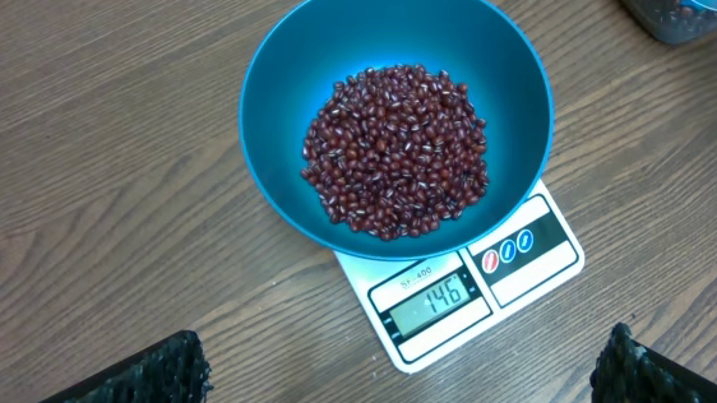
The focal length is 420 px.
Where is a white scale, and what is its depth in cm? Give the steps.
Pixel: (436, 299)
Edges: (368, 316), (560, 212)
Span in the image = √((560 - 368)² + (316 - 212)²) = 218 px
Real span ≈ 15.2 cm
Distance from the camera = focal length × real span / span in the image = 420 × 15.2 / 218 = 29.3 cm
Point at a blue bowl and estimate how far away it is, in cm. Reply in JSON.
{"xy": [385, 22], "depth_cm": 26.8}
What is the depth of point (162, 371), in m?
0.079
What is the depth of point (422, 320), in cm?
27.6
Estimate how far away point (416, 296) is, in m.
0.278
